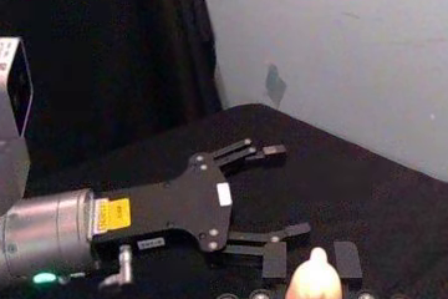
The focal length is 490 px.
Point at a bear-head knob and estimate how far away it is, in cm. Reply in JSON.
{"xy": [314, 285], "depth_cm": 12.9}
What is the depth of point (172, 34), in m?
0.93
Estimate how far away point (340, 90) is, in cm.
68.0
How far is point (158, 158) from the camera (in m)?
0.74
